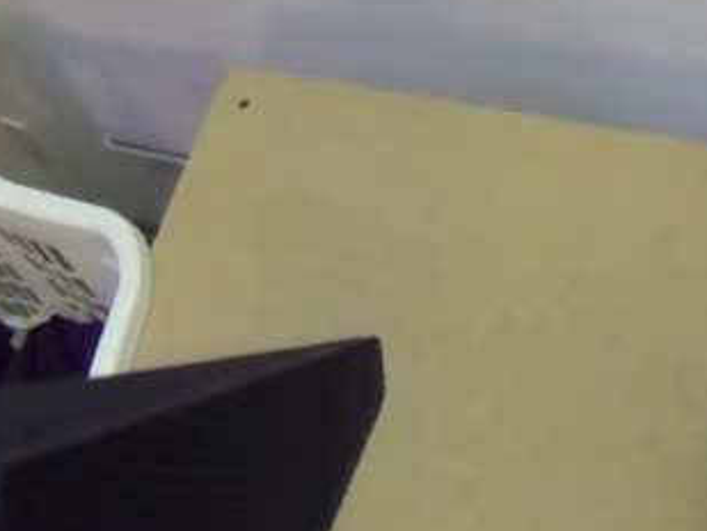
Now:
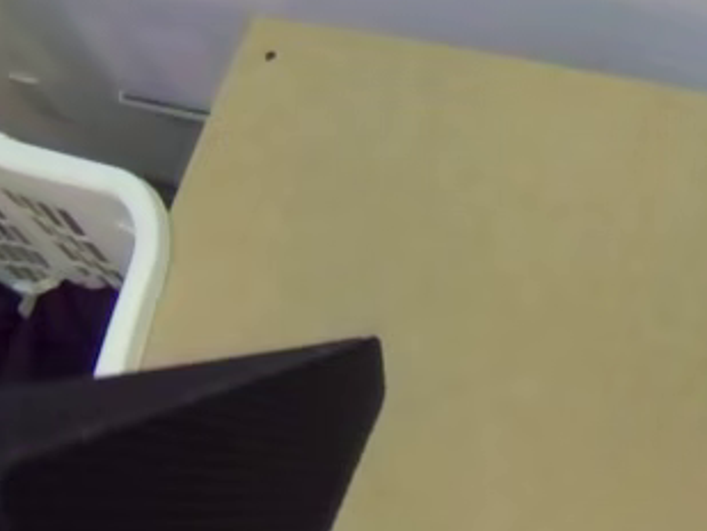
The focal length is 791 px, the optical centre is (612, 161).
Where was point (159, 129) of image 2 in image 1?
[141, 172]
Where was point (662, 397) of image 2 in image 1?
[612, 419]
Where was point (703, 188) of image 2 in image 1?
[651, 223]
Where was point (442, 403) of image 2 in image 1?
[406, 426]
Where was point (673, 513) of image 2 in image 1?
[624, 528]
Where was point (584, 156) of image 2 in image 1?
[538, 195]
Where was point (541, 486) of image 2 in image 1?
[498, 502]
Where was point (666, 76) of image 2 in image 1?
[626, 119]
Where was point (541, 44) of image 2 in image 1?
[506, 90]
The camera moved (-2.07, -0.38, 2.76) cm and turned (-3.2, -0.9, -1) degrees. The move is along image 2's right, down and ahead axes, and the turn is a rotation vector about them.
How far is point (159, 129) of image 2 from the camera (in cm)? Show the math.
Match in image 1: (141, 172)
Lens distortion: too large to triangulate
Depth ≈ 91.8 cm
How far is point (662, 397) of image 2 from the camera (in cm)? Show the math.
Match in image 1: (612, 419)
Lens distortion: too large to triangulate
Depth ≈ 37.5 cm
